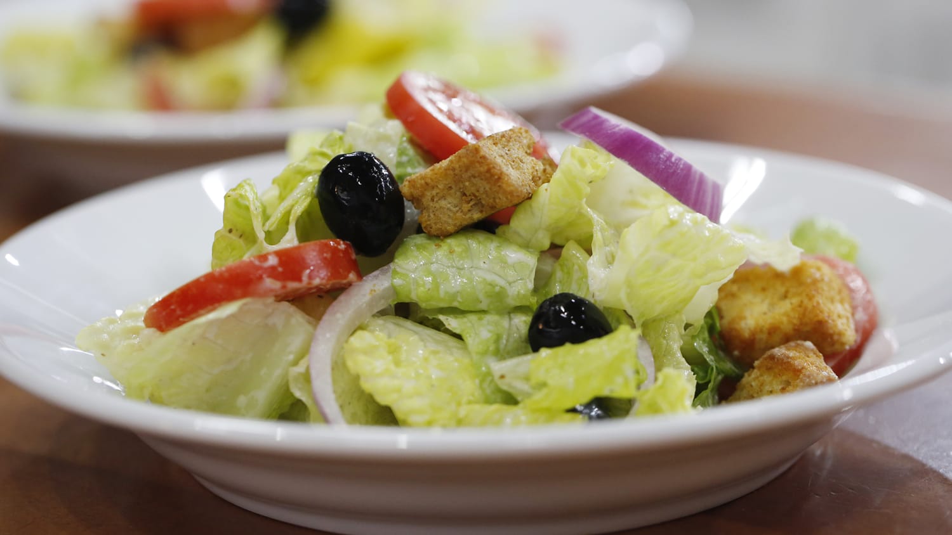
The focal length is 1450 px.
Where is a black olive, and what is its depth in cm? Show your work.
Pixel: (361, 201)
Opposite edges: (338, 154), (384, 252)
Size in the image = √((384 - 338)² + (252 - 154)²) = 108 px
Physical size ≈ 2.3 cm
Depth = focal length · physical size / size in the image = 1450 · 2.3 / 108 = 30.9 cm
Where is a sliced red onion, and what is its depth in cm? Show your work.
Pixel: (648, 160)
Opposite edges: (576, 114), (721, 203)
Size in the image = √((721 - 576)² + (203 - 114)²) = 170 px
Physical size ≈ 3.8 cm
Depth = focal length · physical size / size in the image = 1450 · 3.8 / 170 = 32.4 cm
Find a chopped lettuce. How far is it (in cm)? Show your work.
Pixel: (207, 356)
Opposite edges: (76, 343), (303, 356)
Size in the image = √((303 - 76)² + (356 - 343)²) = 227 px
Physical size ≈ 4.7 cm
Depth = focal length · physical size / size in the image = 1450 · 4.7 / 227 = 30.0 cm
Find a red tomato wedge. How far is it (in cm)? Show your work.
Pixel: (260, 281)
Opposite edges: (146, 312), (355, 257)
Size in the image = √((355 - 146)² + (312 - 257)²) = 216 px
Physical size ≈ 4.4 cm
Depth = focal length · physical size / size in the image = 1450 · 4.4 / 216 = 29.5 cm
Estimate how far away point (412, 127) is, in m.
0.331
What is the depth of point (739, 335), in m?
0.335
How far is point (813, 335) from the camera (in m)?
0.329
